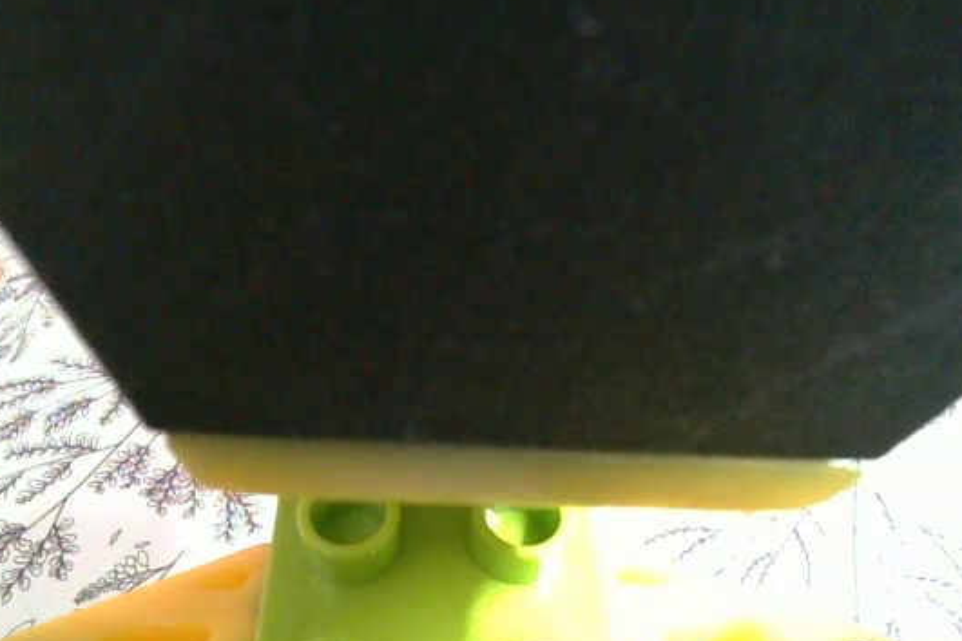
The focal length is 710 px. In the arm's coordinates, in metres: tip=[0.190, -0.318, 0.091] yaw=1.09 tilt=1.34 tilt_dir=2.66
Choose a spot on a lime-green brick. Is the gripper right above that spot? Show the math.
Lime-green brick: pixel (426, 600)
Going straight down, the gripper lands: below the image
Gap right in the image: about 0.000 m
Gap up in the image: about -0.018 m, ignoring height (the point only appears above the landing spot because of the viewpoint)
Image right, in the arm's axes = (cos(yaw), sin(yaw)) = (cos(1.09), sin(1.09)) = (0.462, 0.887)
Image up, in the arm's axes = (-sin(yaw), cos(yaw)) = (-0.887, 0.462)
Move = gap right * image right + gap up * image up = 0.000 * (0.462, 0.887) + (-0.018) * (-0.887, 0.462) = (0.016, -0.008) m
Goal = tip + move = (0.190, -0.318) + (0.016, -0.008) = (0.206, -0.326) m
Distance to move = sqrt(0.016^2 + (-0.008)^2) = 0.018 m
Lined up (within 0.02 m)? 0.018 < 0.02, so yes
